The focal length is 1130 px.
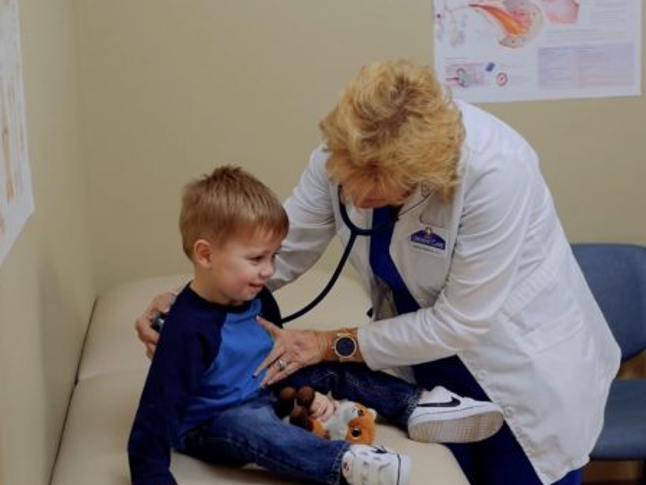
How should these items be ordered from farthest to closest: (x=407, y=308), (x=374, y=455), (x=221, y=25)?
1. (x=221, y=25)
2. (x=407, y=308)
3. (x=374, y=455)

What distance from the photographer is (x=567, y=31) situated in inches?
128

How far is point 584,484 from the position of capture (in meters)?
3.55

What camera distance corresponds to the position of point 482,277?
2.07 m

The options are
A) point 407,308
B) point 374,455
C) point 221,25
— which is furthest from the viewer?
point 221,25

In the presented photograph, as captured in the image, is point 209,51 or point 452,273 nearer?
point 452,273

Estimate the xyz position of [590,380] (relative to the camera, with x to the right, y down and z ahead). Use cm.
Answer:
(53, 27, 225)

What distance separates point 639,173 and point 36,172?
196 cm

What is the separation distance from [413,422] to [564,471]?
1.10 feet

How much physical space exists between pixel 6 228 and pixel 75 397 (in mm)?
858

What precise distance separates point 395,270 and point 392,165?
41 centimetres

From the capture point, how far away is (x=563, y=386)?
7.19 ft

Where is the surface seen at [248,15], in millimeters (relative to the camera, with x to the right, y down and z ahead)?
(-207, -634, 3161)

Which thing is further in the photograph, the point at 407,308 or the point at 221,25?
the point at 221,25

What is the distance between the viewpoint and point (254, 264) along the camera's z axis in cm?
192

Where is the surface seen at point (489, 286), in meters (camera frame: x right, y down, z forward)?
(0.31, 0.08, 2.08)

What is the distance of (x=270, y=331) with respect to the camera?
2.10 meters

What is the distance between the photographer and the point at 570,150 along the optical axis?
11.0 feet

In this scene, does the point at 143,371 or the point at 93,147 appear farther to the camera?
the point at 93,147

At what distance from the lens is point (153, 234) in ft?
10.7

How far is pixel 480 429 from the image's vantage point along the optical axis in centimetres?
215

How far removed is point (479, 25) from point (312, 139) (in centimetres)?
58

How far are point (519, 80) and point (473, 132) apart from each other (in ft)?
4.30
